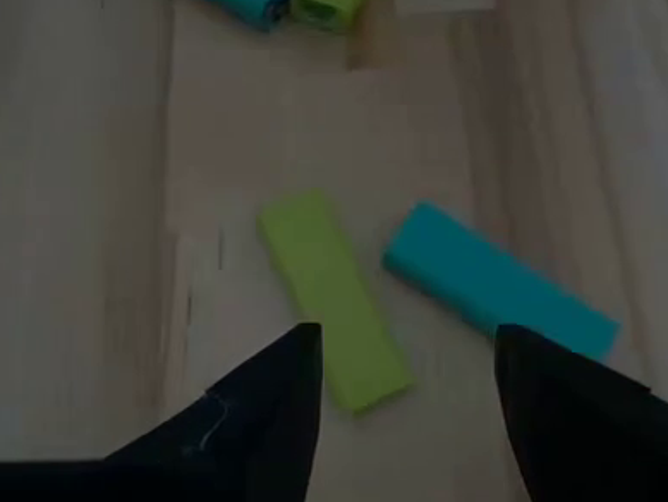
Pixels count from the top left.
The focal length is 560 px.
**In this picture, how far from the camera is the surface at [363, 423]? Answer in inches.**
7.0

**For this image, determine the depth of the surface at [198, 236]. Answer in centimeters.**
20.3

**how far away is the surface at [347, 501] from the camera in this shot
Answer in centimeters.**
17.1

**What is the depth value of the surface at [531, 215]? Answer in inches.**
7.8

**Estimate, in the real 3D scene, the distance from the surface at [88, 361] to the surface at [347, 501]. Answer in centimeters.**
9.8

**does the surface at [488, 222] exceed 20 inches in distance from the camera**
no

